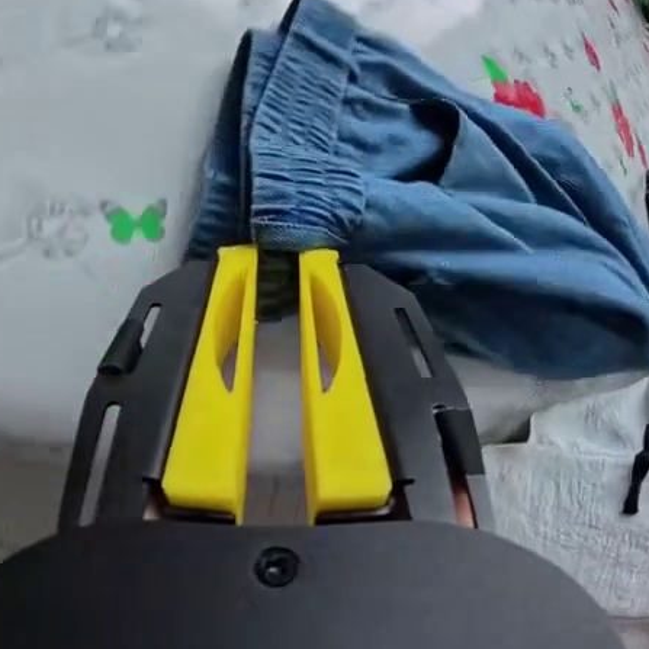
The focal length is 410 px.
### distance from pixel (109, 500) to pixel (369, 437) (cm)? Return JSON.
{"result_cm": 4.7}

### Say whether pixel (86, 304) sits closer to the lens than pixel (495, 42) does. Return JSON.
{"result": true}

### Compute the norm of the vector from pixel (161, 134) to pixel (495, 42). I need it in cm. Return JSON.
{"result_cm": 40.6}

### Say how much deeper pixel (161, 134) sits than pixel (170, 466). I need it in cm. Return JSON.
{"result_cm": 11.9}

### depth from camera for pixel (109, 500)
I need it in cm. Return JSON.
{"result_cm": 6.1}

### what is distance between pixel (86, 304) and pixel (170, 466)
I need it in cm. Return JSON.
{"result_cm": 13.5}

